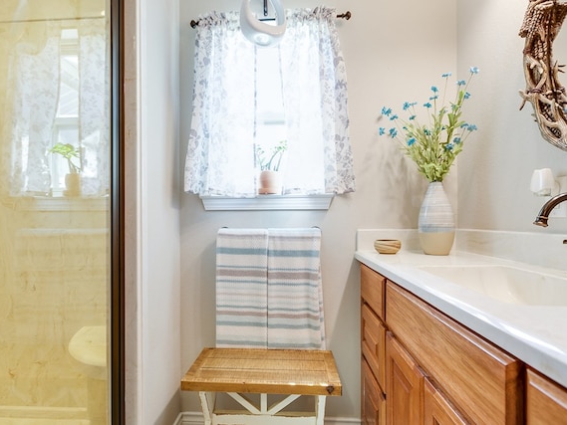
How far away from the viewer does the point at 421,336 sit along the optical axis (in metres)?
0.82

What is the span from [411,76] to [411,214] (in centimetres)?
72

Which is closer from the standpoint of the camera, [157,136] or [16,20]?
[16,20]

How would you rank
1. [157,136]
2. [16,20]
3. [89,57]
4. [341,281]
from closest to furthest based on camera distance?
[16,20]
[89,57]
[157,136]
[341,281]

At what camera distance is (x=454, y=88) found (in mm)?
1649

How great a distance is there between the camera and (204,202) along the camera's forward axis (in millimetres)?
1637

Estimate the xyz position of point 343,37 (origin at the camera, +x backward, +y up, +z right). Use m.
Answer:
(-1.65, 0.92, 0.31)

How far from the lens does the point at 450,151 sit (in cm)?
146

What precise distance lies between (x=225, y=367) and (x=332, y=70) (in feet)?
4.79

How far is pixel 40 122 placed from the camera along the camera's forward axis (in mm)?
883

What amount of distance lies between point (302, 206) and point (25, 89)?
117 cm

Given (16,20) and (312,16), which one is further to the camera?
(312,16)

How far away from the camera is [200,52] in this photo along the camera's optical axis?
1566 mm

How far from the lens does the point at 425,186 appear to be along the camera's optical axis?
165 cm

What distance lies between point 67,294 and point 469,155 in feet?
5.84

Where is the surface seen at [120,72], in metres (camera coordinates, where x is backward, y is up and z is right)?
(-1.19, 0.54, -0.63)

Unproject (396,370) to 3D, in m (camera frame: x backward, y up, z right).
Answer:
(-1.02, -0.51, 0.36)

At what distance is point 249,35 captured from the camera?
54.5 inches

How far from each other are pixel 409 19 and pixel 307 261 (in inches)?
53.7

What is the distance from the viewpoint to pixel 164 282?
4.71 ft

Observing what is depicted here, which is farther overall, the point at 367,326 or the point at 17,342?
the point at 367,326

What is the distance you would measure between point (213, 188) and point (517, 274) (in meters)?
1.26

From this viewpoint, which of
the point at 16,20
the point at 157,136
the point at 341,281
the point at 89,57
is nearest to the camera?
the point at 16,20
